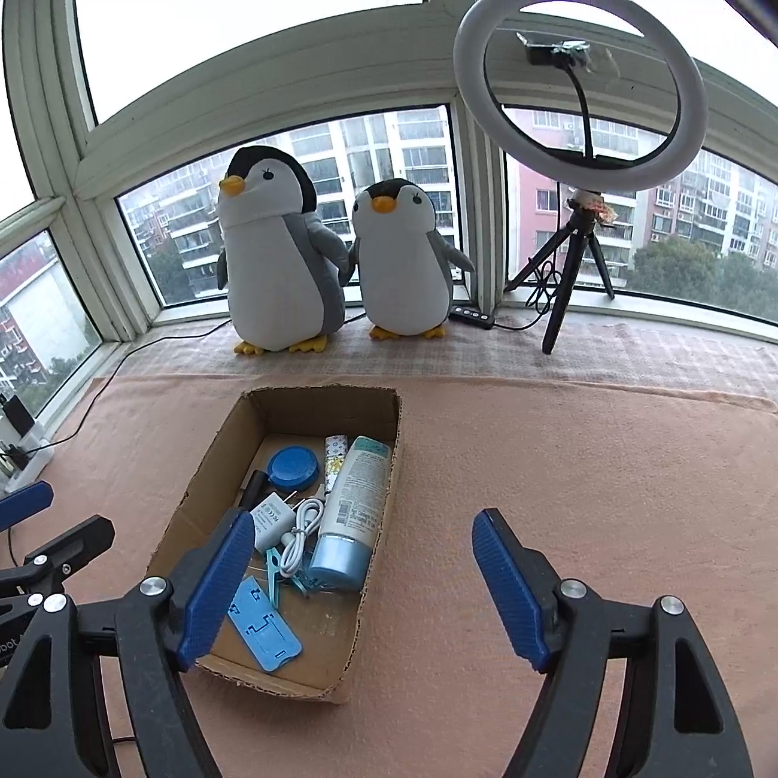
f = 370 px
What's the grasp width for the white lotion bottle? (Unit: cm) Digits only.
4.3
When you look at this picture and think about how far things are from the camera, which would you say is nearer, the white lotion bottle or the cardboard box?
white lotion bottle
